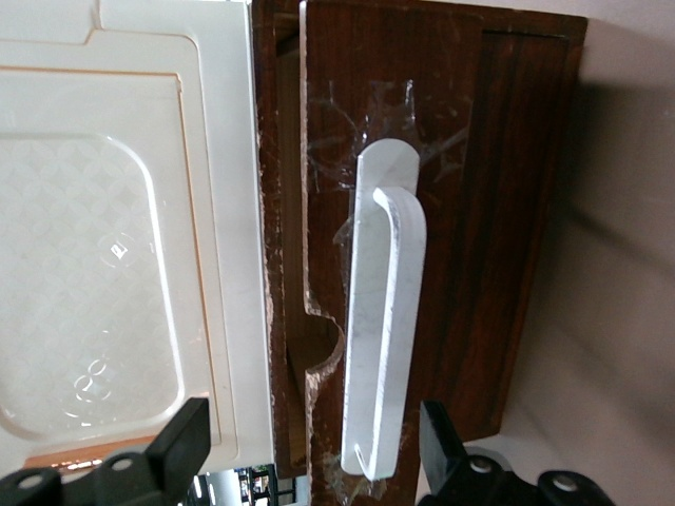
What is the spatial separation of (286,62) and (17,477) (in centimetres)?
21.2

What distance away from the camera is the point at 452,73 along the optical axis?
18.0 cm

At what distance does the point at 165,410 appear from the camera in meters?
0.31

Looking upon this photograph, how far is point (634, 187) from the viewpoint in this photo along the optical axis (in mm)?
230

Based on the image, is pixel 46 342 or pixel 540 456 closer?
pixel 46 342

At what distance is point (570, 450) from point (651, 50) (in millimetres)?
264

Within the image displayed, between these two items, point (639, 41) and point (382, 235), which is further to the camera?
point (639, 41)

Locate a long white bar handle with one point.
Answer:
(381, 315)

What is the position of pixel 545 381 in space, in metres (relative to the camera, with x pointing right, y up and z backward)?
(0.160, -0.095, -0.318)

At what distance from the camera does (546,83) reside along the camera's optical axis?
0.24 m

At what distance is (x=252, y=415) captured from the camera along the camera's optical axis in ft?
1.07

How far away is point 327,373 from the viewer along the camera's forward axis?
0.23 metres

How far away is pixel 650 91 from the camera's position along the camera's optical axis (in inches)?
8.55

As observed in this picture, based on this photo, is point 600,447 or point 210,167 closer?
point 210,167

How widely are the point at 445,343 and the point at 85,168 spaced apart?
10.17 inches

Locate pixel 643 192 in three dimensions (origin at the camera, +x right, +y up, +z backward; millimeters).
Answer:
(168, 37, -226)

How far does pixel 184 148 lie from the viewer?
0.24 m

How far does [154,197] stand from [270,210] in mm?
70
